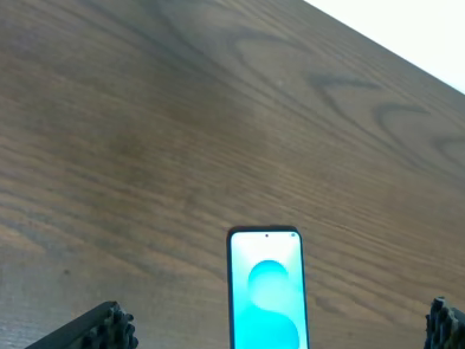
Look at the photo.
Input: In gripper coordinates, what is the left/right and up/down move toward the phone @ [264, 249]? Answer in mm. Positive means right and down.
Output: (-17, 133)
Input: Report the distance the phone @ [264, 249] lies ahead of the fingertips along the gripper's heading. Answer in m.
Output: 0.227
